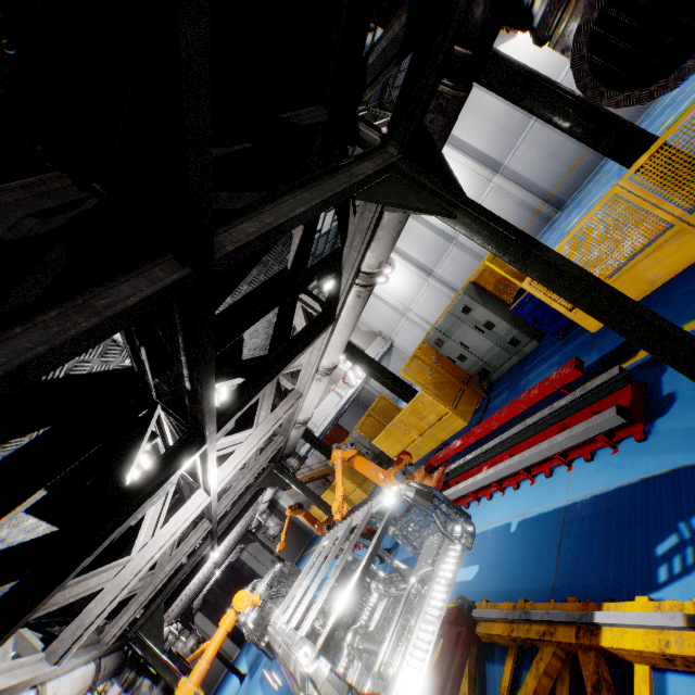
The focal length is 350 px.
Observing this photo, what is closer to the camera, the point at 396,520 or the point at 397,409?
the point at 396,520

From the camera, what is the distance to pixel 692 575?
2.41 meters

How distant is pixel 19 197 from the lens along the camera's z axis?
56.3 inches

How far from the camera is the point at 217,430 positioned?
3066mm

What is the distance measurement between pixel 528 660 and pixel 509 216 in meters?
22.2

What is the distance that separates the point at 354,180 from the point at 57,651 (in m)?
5.13

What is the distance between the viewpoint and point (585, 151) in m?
17.2

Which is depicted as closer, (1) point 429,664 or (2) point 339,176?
(2) point 339,176

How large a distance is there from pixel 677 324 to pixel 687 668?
12.3 ft

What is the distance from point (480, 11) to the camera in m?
2.12

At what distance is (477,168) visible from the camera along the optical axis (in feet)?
65.7

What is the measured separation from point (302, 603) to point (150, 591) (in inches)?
134

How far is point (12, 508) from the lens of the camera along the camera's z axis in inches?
93.4

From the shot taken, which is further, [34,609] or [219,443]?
[219,443]

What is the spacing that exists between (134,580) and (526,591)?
167 inches

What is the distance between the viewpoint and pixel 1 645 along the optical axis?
206 centimetres

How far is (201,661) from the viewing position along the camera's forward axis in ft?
14.0

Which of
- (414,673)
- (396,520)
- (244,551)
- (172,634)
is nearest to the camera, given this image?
(414,673)

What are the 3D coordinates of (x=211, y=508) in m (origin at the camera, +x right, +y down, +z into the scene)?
(-1.98, 2.34, 5.05)

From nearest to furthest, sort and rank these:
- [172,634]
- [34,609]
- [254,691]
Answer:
1. [34,609]
2. [254,691]
3. [172,634]

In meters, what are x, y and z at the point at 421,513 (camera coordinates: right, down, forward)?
(0.77, 1.71, 3.59)

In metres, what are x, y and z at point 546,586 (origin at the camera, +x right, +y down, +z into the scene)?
(1.98, 2.38, 3.45)

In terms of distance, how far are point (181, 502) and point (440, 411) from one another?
6547 mm
